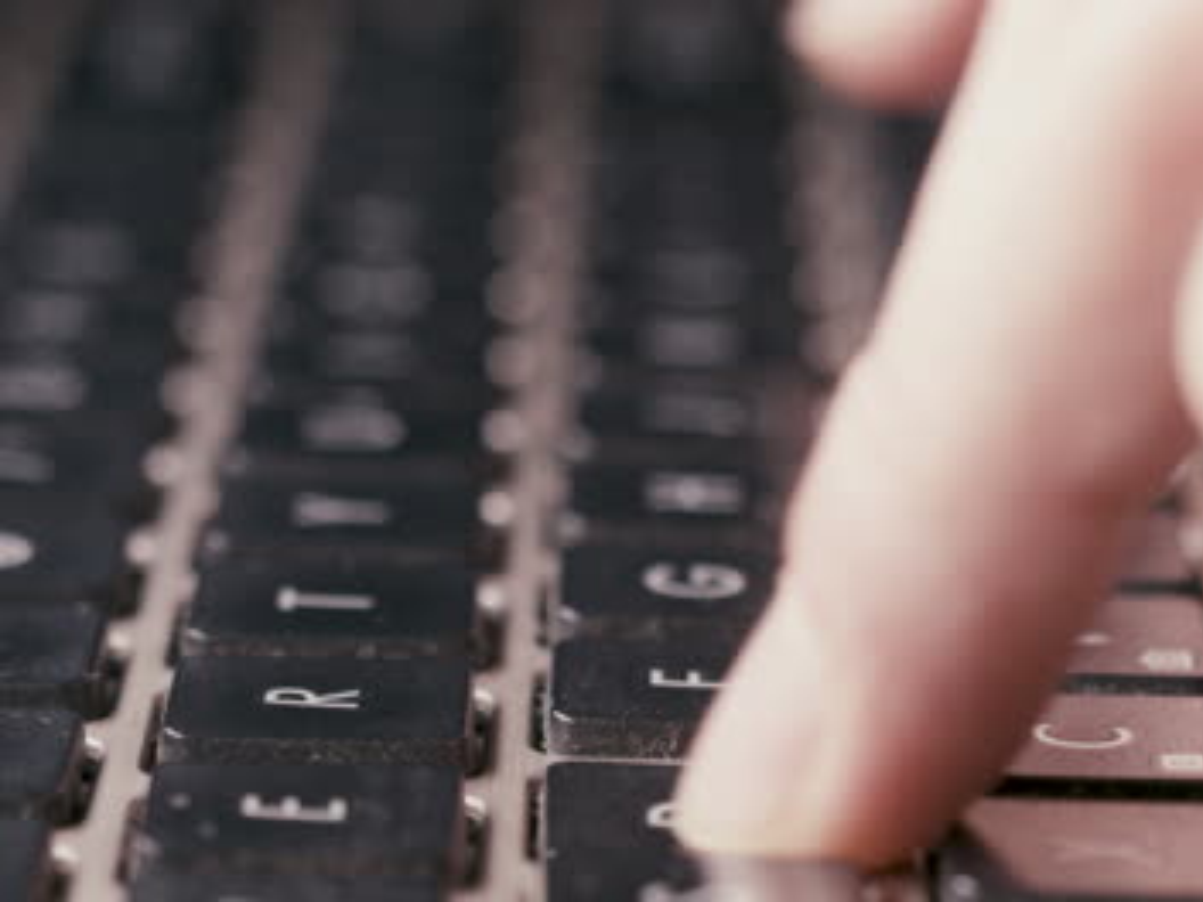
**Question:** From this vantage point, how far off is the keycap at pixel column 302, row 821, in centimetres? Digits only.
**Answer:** 18

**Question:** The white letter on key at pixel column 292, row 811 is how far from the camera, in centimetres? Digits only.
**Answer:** 18

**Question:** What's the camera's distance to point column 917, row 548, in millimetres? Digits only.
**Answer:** 162

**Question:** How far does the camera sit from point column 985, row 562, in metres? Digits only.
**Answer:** 0.16

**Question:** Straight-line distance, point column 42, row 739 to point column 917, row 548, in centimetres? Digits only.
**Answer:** 5

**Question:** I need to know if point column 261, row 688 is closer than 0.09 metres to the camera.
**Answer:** No

